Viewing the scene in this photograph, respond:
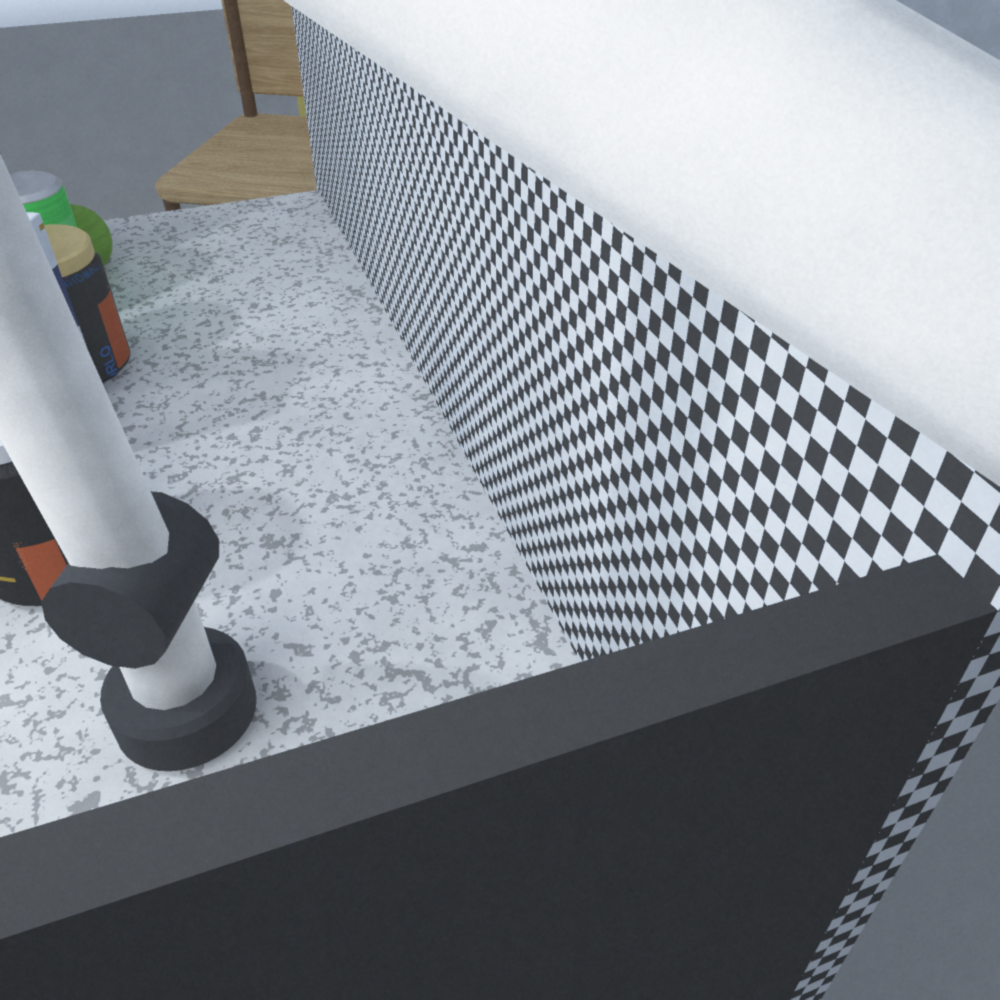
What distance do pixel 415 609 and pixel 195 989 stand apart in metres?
0.363

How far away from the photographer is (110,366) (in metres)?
0.729

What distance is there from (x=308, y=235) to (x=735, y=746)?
85.5 cm

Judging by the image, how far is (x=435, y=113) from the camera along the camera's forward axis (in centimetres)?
53.5

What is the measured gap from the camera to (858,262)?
11.1 centimetres

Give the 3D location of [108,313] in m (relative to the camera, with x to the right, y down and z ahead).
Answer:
(-0.311, -0.148, 0.713)

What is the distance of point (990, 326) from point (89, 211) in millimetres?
906

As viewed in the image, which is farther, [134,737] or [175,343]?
[175,343]

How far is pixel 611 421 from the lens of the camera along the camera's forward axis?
0.394 meters

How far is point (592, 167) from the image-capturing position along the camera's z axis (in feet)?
0.413

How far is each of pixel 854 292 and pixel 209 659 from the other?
41.0cm

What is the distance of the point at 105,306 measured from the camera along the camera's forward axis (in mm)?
708

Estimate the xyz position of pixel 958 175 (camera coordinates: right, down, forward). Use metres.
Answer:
(0.053, -0.038, 0.105)

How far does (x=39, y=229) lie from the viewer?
0.594 meters

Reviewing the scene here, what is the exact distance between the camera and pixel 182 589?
1.335ft

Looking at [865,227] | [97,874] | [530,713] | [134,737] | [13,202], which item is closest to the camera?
[865,227]

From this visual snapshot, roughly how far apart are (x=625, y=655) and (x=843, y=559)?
9.5 cm

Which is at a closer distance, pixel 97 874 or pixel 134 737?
pixel 97 874

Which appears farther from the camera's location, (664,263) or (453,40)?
(664,263)

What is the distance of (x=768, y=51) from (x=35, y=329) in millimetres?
289

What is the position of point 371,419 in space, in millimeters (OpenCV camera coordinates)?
(-100, -63, 697)

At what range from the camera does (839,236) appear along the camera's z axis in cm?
11.1

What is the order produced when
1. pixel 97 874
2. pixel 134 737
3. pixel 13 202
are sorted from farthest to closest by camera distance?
pixel 134 737 → pixel 13 202 → pixel 97 874
